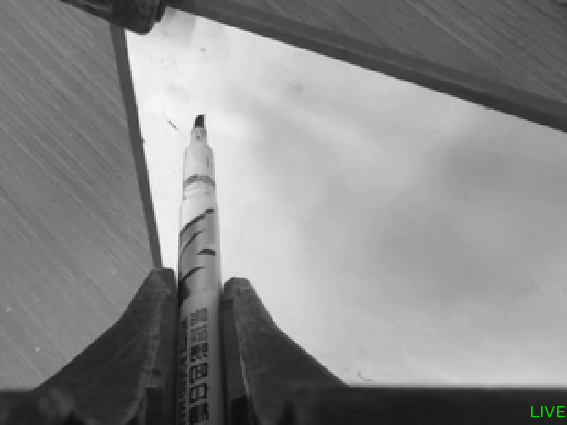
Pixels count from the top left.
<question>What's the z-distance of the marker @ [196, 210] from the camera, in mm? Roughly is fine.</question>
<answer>146 millimetres</answer>
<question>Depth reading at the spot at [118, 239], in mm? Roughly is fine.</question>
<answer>384 millimetres</answer>
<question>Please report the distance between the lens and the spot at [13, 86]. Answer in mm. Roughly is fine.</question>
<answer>407 millimetres</answer>
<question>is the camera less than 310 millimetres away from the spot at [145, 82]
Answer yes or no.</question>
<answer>yes</answer>
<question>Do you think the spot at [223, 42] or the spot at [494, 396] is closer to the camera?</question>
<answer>the spot at [494, 396]</answer>
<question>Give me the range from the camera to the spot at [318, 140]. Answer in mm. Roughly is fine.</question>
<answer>200 millimetres</answer>
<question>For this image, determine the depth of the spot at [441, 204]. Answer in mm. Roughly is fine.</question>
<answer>199 millimetres</answer>
